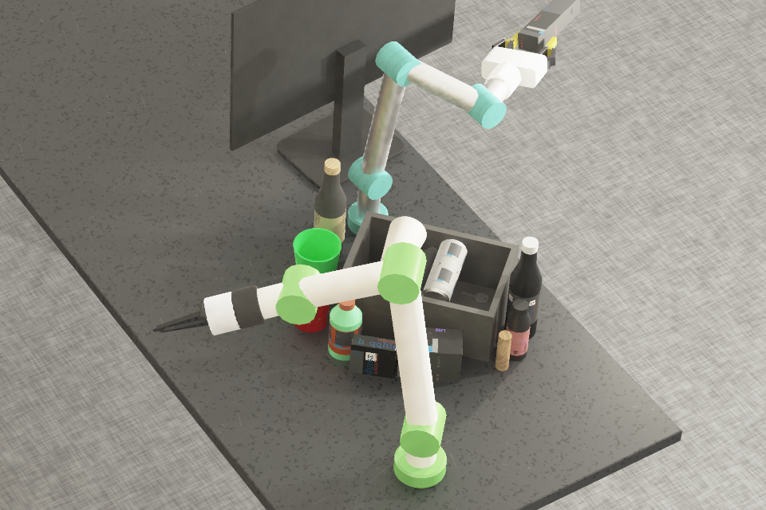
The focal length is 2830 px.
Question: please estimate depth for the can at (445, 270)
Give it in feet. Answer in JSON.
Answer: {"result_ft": 17.3}

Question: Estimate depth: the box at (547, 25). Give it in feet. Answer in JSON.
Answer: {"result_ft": 18.1}

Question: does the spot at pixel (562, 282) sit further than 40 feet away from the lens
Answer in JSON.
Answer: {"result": false}

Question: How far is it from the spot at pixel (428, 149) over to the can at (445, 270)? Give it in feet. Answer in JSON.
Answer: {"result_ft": 5.6}

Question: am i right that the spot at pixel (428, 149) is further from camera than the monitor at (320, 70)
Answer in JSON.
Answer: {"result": true}

